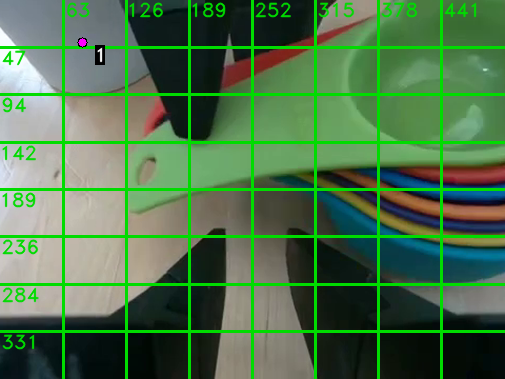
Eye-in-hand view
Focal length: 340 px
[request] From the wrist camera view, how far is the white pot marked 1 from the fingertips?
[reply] From the fingertips, the distance to the white pot marked 1 comes to 135 mm.
